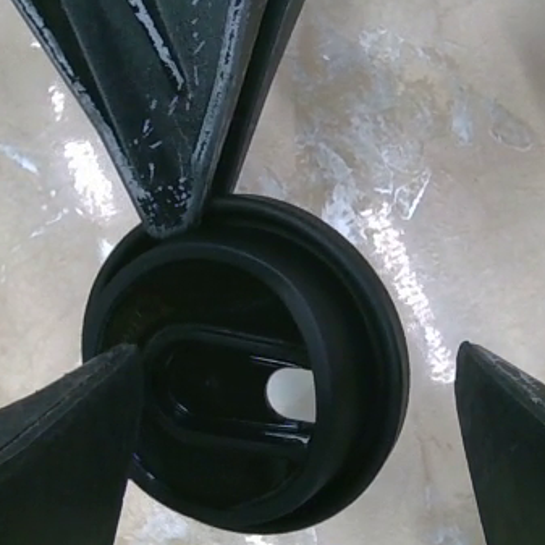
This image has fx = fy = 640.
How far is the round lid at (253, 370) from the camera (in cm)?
15.2
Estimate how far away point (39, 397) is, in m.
0.108
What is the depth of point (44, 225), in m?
0.294
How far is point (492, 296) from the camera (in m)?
0.288
